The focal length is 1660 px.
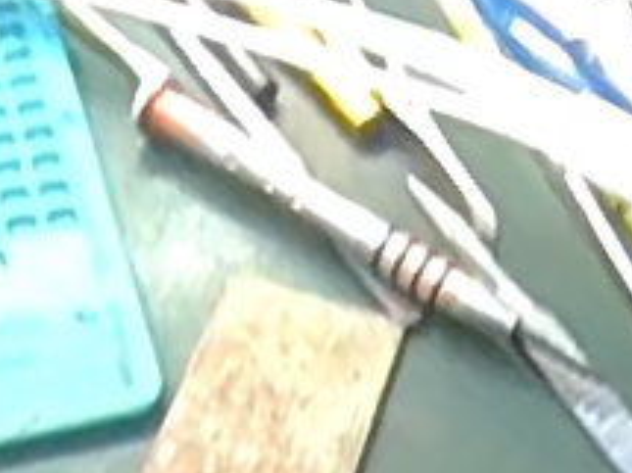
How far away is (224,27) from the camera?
14.61 inches

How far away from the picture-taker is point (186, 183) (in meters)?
0.35

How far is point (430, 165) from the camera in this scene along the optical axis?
0.35m

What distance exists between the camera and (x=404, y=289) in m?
0.33

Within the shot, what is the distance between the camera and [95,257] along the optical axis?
0.34 m

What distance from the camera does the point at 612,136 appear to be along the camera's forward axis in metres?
0.36

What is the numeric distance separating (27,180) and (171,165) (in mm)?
29

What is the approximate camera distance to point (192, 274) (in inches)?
13.09

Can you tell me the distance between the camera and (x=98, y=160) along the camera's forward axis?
35.1cm

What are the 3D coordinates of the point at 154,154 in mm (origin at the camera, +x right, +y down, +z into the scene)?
(-34, -17, 354)

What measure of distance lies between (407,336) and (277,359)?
26 millimetres

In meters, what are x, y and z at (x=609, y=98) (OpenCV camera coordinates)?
(0.065, -0.031, 0.368)

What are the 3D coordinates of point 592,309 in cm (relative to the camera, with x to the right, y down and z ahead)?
(5.6, 1.5, 33.2)

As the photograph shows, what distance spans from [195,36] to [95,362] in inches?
3.65

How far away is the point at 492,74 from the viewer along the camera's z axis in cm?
37.0
